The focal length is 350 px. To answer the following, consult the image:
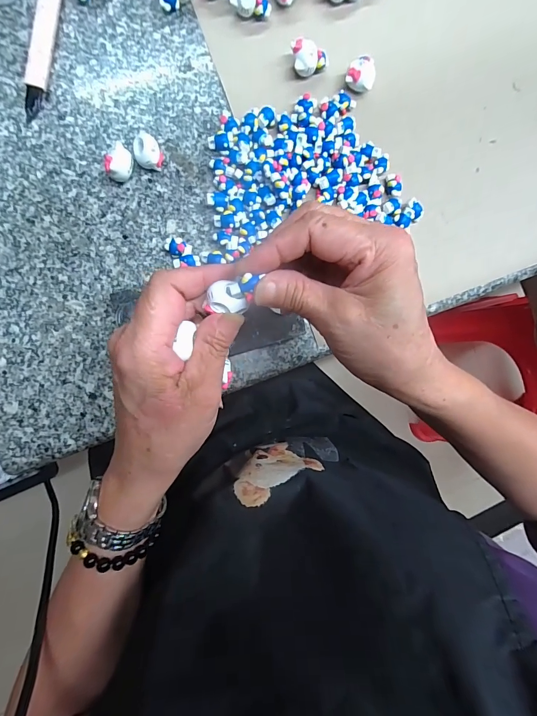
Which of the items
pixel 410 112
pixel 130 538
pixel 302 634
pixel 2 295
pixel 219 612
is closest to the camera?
pixel 302 634

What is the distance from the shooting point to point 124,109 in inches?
11.93

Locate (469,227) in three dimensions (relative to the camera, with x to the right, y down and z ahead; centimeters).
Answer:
(19.9, -12.9, 34.2)

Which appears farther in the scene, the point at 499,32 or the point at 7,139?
the point at 499,32

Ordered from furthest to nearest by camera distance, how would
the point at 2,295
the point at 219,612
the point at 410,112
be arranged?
the point at 410,112, the point at 2,295, the point at 219,612

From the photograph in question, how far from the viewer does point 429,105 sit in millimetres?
346

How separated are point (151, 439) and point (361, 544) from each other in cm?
12.9

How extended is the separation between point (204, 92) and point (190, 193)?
94 mm

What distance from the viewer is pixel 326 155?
1.026ft

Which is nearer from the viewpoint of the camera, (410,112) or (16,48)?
(16,48)

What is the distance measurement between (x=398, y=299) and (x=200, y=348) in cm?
11.0

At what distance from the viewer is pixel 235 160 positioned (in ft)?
0.999

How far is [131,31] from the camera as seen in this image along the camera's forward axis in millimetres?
307

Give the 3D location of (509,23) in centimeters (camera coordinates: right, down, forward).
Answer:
(24.6, -34.1, 35.3)

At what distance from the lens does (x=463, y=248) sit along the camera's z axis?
33.8 centimetres

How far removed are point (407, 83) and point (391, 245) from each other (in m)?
0.290

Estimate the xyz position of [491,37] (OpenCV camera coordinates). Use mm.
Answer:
(226, -324, 352)

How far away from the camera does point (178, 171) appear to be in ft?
1.010

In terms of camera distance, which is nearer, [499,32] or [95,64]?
[95,64]

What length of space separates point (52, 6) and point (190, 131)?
143mm

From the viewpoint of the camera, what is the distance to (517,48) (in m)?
0.358

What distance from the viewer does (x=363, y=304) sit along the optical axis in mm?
173

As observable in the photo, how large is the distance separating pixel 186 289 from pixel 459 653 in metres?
0.211
